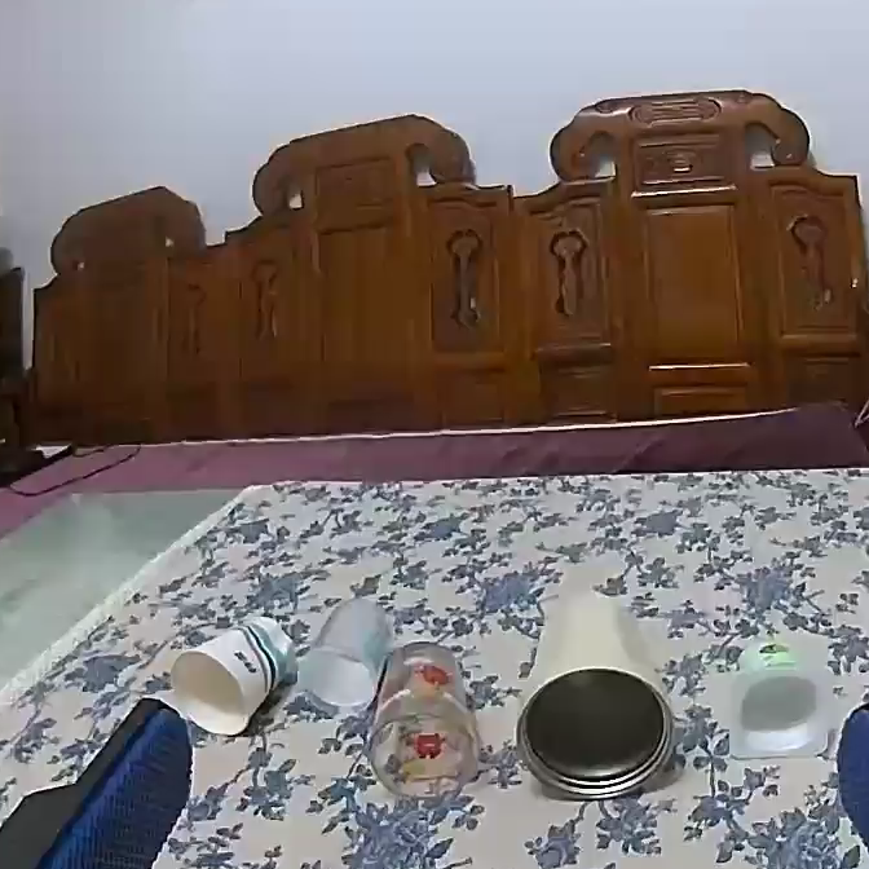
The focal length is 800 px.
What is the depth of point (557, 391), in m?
1.618
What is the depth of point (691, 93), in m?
1.457
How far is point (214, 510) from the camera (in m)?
1.016
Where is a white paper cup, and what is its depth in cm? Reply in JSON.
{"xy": [226, 680], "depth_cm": 53.0}
